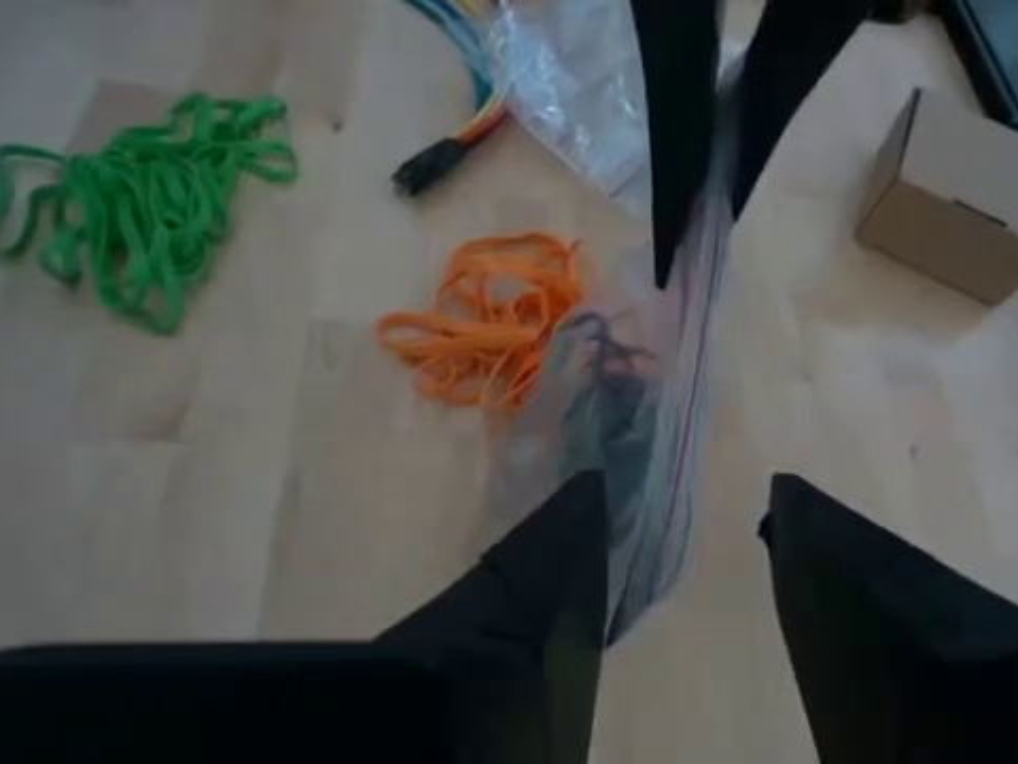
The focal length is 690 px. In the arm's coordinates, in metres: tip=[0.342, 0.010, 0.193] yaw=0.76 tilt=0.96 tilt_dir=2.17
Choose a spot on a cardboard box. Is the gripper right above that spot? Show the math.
Cardboard box: at (963, 194)
Where the gripper would land: (530, 696)
Offset right in the image ~ 0.227 m
Offset up in the image ~ 0.272 m
Image right, in the arm's axes = (cos(yaw), sin(yaw)) = (cos(0.76), sin(0.76)) = (0.725, 0.689)
Image up, in the arm's axes = (-sin(yaw), cos(yaw)) = (-0.689, 0.725)
Move = offset right * image right + offset up * image up = 0.227 * (0.725, 0.689) + 0.272 * (-0.689, 0.725) = (-0.023, 0.354) m
Goal = tip + move = (0.342, 0.010) + (-0.023, 0.354) = (0.319, 0.364) m
Distance to move = sqrt((-0.023)**2 + 0.354**2) = 0.355 m
Lined up (within 0.02 m)? 0.355 >= 0.02, so no
